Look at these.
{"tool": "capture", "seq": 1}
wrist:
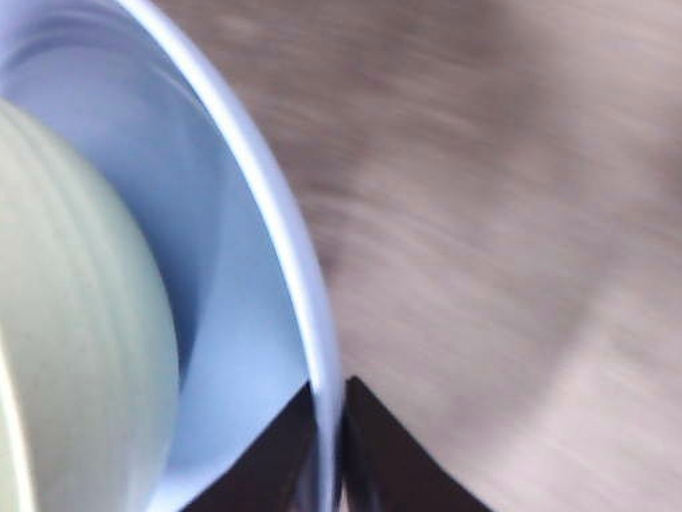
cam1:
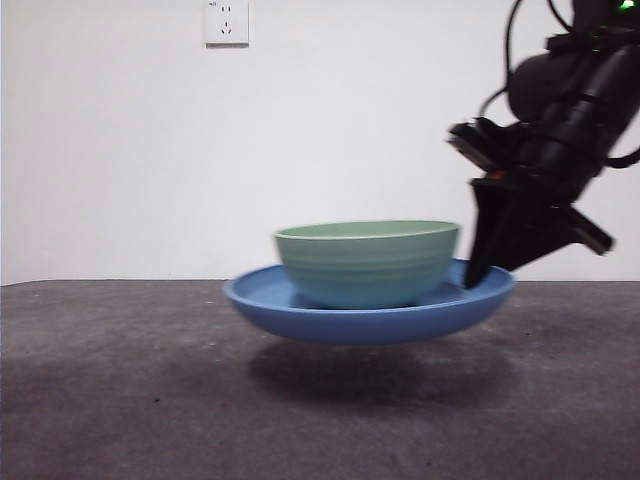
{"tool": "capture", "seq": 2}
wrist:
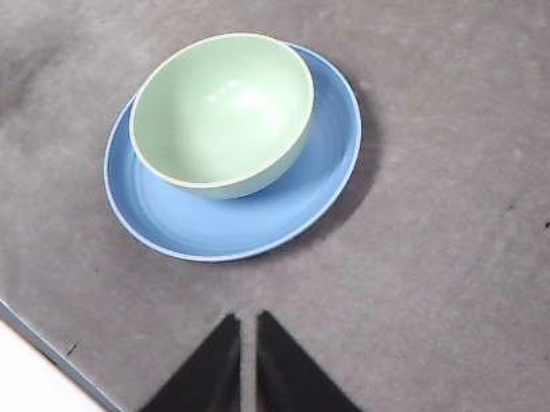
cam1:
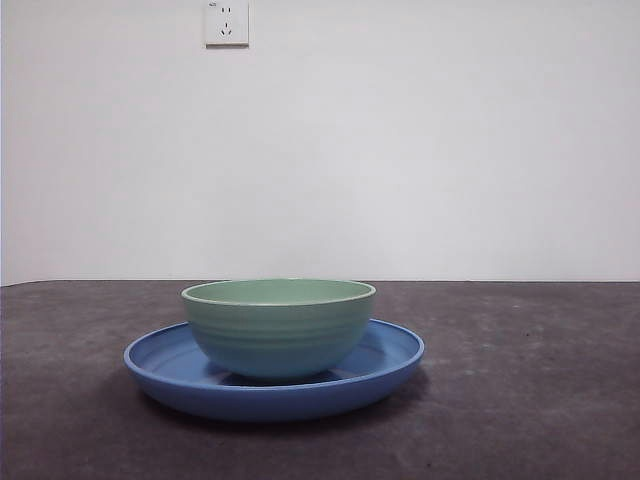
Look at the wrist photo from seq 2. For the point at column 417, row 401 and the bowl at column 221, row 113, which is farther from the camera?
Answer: The bowl at column 221, row 113
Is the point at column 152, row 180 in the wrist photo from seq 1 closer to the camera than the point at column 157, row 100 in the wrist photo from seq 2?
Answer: Yes
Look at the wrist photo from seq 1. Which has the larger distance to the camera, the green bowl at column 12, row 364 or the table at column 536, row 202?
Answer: The table
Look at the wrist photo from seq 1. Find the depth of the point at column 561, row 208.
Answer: Approx. 150 mm
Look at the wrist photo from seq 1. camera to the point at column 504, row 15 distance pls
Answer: Approx. 150 mm
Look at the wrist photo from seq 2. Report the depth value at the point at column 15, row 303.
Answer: Approx. 448 mm
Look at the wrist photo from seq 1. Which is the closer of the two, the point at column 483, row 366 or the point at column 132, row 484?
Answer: The point at column 132, row 484
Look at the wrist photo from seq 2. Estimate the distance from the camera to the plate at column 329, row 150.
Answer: Approx. 447 mm
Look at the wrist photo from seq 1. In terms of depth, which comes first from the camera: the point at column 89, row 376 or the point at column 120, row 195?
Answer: The point at column 89, row 376
